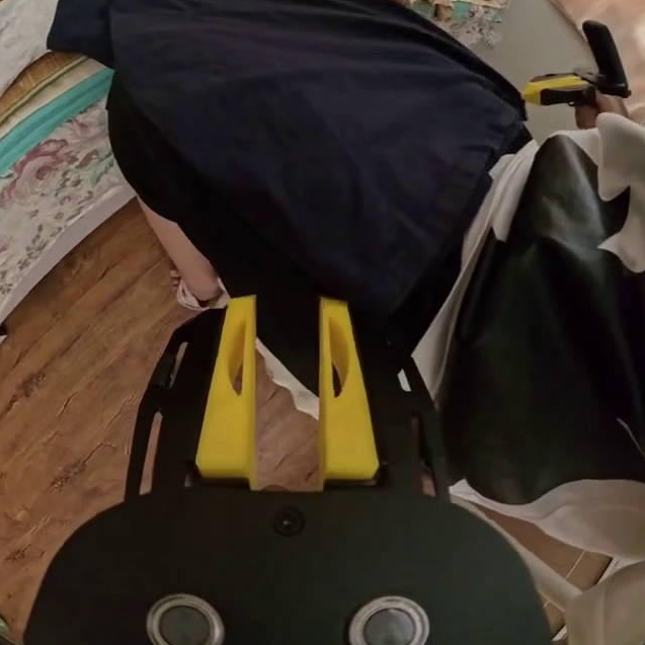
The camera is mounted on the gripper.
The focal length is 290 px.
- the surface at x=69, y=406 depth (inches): 23.0
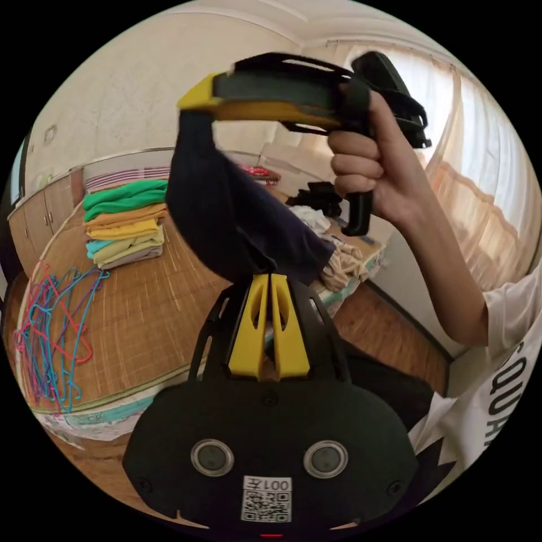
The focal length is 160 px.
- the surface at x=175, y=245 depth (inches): 20.4
